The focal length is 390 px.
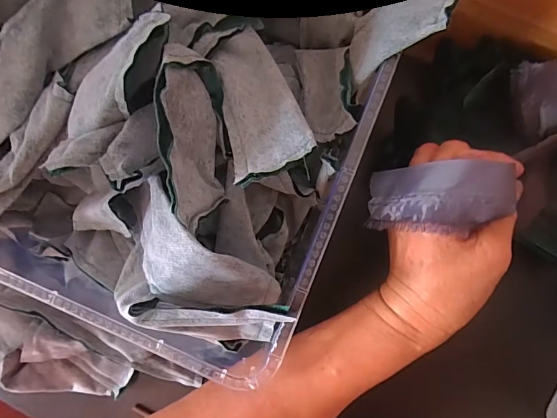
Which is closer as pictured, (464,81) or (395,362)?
(395,362)

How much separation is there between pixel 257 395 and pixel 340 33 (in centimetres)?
25.7

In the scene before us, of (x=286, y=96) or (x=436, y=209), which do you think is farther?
(x=286, y=96)

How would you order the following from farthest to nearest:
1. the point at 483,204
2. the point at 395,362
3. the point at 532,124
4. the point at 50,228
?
the point at 50,228 > the point at 532,124 > the point at 395,362 > the point at 483,204

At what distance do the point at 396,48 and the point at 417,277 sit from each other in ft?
0.45

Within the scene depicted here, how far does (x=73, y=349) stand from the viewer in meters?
0.38

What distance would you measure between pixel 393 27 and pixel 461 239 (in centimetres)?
13.1

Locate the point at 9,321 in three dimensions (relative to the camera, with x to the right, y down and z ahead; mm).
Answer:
(-248, 103, 361)

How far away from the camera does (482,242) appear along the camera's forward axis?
224 mm

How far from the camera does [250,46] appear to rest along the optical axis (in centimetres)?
26.4

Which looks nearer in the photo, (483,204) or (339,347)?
(483,204)

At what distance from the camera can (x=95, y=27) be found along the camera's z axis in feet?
0.84

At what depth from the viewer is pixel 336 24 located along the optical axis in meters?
0.29

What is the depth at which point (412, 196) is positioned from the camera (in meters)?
0.23

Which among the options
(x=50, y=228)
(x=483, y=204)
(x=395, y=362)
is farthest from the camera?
(x=50, y=228)

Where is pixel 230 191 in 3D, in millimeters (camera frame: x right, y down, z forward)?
(-33, -12, 272)

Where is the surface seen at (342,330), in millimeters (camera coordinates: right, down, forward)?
(42, 80, 259)

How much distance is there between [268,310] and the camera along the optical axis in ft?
0.74

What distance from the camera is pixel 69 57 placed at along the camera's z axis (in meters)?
0.27

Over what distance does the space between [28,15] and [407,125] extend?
0.906ft

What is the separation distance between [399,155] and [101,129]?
0.22 meters

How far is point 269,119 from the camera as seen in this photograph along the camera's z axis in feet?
0.81

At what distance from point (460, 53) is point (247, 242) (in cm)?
24.2
